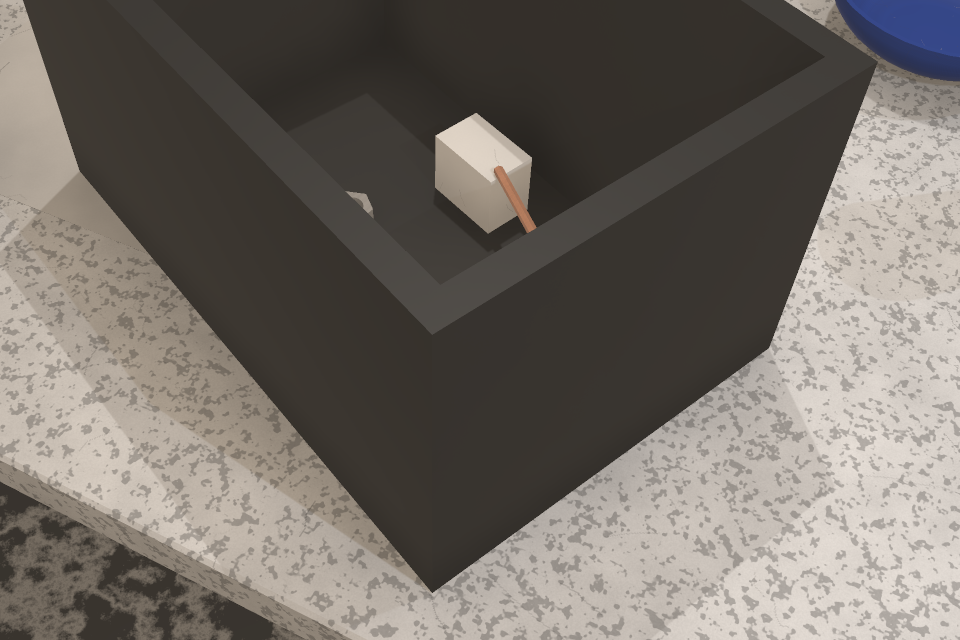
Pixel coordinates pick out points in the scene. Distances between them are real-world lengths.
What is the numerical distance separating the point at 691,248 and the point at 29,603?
1135mm

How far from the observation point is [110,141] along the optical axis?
1.703ft

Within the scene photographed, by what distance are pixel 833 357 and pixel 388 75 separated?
28.9 centimetres

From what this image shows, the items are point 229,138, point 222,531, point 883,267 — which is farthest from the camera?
point 883,267

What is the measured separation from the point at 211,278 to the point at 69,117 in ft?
0.434

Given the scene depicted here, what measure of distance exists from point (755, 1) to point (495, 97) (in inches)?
7.75

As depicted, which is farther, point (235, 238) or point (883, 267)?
point (883, 267)

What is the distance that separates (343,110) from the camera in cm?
63.4

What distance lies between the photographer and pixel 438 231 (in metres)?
0.581

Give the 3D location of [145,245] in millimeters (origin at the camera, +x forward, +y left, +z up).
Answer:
(566, 163, 36)

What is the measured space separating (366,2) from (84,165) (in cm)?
17.7

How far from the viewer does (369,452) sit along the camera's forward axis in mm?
437

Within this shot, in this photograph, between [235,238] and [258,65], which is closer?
[235,238]

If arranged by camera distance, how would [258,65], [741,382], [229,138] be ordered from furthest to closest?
[258,65], [741,382], [229,138]

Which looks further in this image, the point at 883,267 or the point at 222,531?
the point at 883,267

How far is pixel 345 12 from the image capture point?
635mm

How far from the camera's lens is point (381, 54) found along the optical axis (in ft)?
2.179

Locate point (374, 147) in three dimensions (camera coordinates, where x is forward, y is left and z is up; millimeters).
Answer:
(617, 56, 92)

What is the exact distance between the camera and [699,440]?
0.513 meters

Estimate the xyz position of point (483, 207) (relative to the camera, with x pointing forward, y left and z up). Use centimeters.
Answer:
(57.1, -0.2, 5.5)

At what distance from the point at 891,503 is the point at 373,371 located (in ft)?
0.807

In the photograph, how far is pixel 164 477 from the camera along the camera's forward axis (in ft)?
1.617

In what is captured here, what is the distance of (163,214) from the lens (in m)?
0.508
